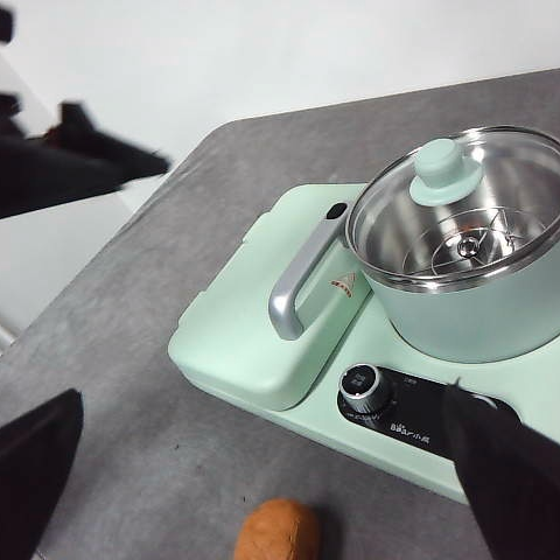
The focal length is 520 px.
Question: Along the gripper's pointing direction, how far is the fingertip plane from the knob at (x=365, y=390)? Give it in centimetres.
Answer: 23.0

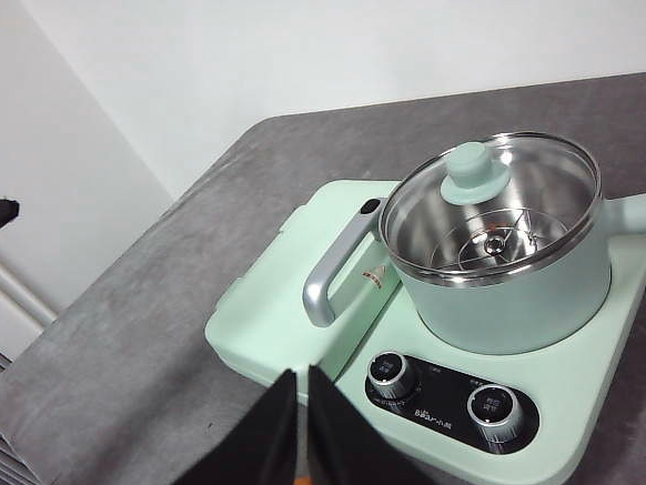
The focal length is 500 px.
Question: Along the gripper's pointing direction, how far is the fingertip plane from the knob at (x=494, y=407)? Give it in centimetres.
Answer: 17.6

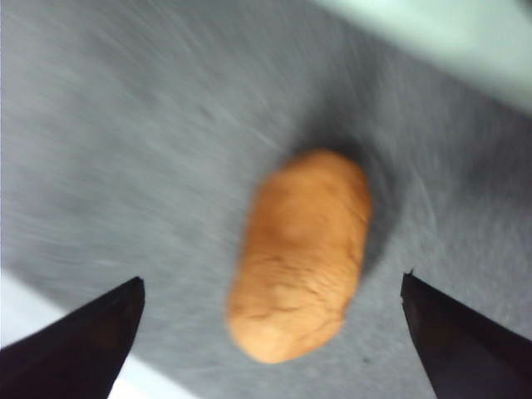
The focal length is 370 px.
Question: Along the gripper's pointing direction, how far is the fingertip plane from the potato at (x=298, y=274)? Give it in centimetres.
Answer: 1.1

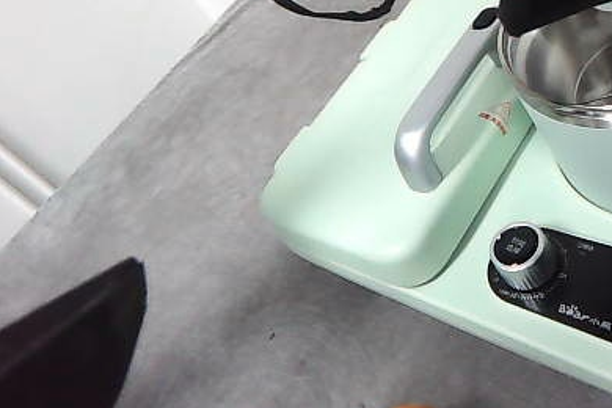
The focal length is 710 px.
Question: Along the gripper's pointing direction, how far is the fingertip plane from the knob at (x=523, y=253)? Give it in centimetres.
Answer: 23.4

